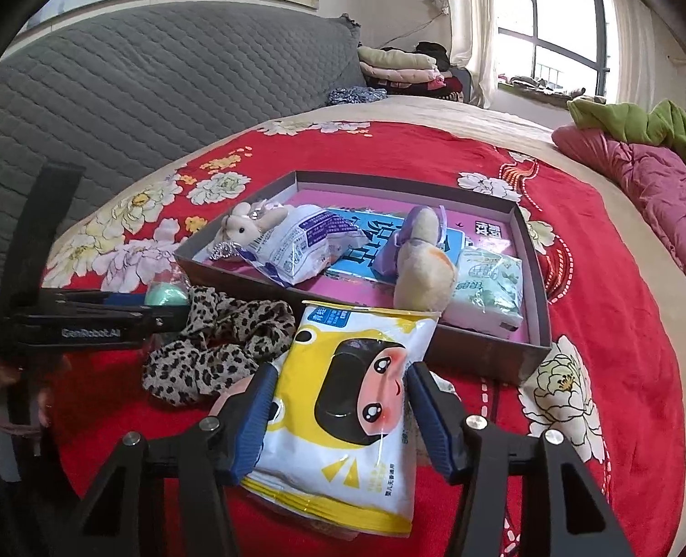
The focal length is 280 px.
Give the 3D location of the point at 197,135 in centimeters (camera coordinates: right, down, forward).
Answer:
(-41.2, -41.4, 64.6)

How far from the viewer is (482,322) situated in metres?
0.163

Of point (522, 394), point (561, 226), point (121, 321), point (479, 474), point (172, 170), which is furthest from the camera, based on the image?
point (172, 170)

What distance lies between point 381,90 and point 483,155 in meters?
1.202

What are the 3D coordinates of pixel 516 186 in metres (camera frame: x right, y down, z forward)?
(0.278, -0.153, 0.372)

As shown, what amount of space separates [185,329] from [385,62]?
1927mm

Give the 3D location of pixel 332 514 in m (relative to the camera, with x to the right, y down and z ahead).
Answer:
(-0.004, 0.083, 0.072)

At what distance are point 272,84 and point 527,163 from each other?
2.968 ft

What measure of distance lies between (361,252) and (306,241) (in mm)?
70

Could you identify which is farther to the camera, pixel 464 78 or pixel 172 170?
pixel 464 78

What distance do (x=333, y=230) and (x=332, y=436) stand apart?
6.25 inches

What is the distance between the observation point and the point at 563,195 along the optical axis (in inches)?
14.21

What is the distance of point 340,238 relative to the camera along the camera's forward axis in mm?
224

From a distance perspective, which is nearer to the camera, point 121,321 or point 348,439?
point 348,439

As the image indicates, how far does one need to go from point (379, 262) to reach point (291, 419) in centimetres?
15.4

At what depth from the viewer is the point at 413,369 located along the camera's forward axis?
108mm

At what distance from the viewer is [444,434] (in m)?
0.071

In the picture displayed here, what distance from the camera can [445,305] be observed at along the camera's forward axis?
0.506 ft

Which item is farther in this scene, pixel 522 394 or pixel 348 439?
pixel 522 394

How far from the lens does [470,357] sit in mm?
147

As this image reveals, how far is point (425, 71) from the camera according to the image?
1.350m

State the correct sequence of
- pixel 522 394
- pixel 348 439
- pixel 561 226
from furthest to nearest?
pixel 561 226
pixel 522 394
pixel 348 439

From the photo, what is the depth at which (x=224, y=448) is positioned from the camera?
0.212ft
